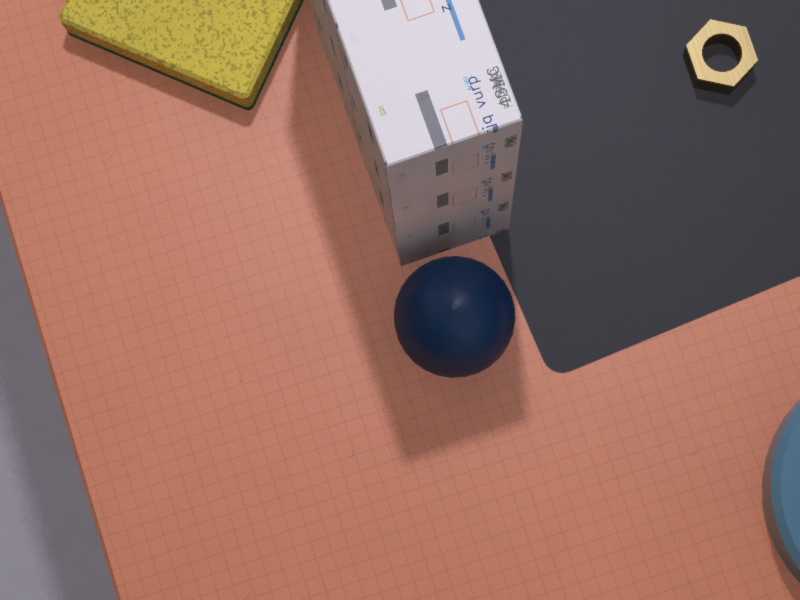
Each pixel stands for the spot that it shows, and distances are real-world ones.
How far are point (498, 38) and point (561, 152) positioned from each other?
0.227 feet

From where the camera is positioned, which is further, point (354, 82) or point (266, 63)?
point (266, 63)

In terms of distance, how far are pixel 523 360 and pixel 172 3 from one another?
0.838ft

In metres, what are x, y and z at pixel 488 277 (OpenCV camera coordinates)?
(0.043, -0.011, 0.922)

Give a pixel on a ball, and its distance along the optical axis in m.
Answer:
(454, 316), 0.908 m

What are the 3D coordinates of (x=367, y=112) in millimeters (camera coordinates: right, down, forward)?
(-13, -76, 770)

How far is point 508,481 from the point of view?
953 millimetres

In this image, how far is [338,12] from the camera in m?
0.78

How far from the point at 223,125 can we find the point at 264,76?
3.3 centimetres

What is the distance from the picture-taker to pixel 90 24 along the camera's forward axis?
38.37 inches

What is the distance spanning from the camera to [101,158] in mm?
988

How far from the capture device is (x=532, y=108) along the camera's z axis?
986mm

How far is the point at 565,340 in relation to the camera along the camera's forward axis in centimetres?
96.4

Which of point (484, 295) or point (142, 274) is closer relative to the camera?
point (484, 295)

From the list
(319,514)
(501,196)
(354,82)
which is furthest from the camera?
(319,514)

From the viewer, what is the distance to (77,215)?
98.3 centimetres

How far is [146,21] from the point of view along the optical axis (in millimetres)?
974

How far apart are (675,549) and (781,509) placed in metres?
0.06
